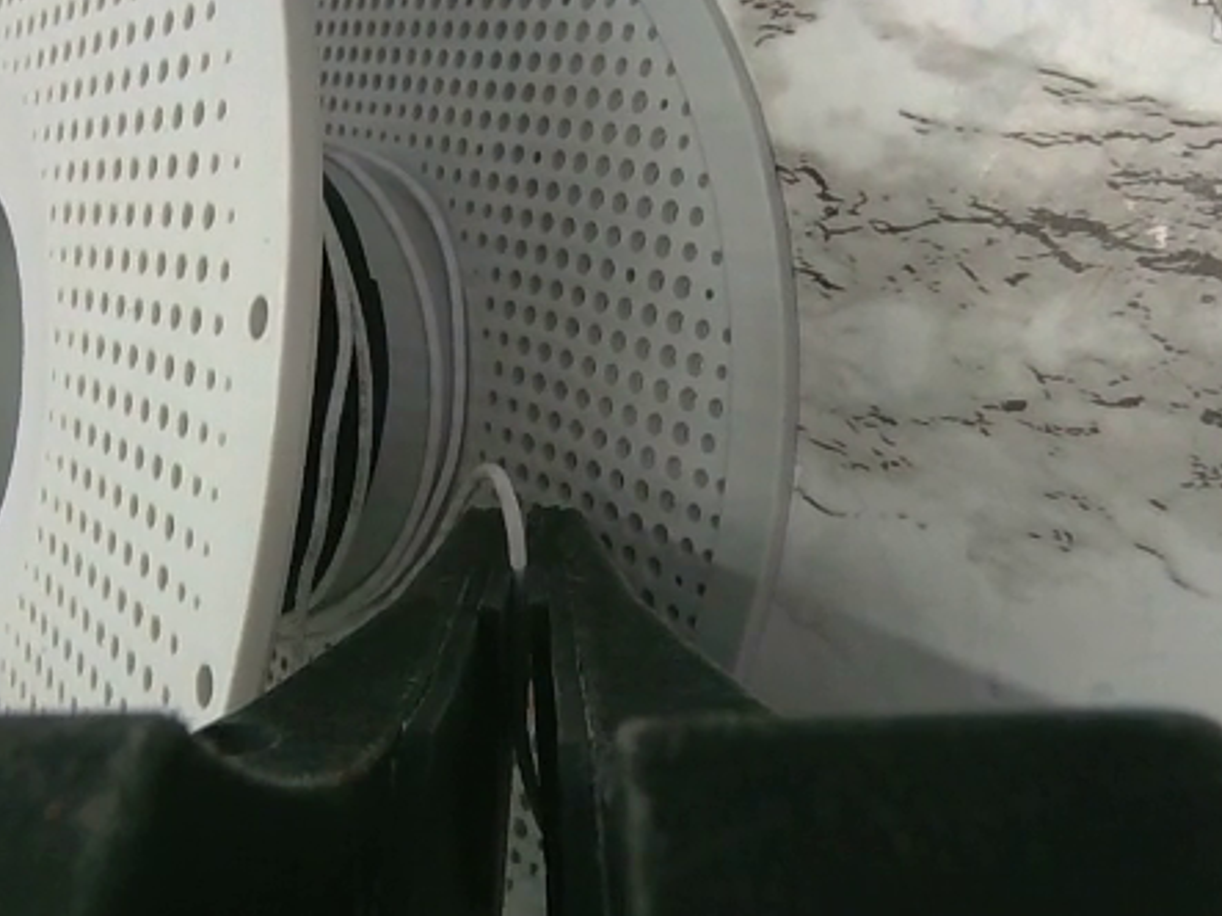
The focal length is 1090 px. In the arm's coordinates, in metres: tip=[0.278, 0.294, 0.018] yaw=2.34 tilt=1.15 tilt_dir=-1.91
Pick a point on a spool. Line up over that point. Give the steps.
Spool: at (100, 59)
Where the gripper would land: (531, 538)
Error right in the image ≈ -0.009 m
Error up in the image ≈ 0.054 m
Image right, in the arm's axes = (cos(yaw), sin(yaw)) = (cos(2.34), sin(2.34)) = (-0.696, 0.718)
Image up, in the arm's axes = (-sin(yaw), cos(yaw)) = (-0.718, -0.696)
Move = error right × image right + error up × image up = -0.009 × (-0.696, 0.718) + 0.054 × (-0.718, -0.696) = (-0.033, -0.044) m
Target = tip + move = (0.278, 0.294) + (-0.033, -0.044) = (0.245, 0.250) m
Distance to move = √((-0.033)² + (-0.044)²) = 0.055 m
Lined up before the move (within 0.02 m)? 0.055 ≥ 0.02, so no
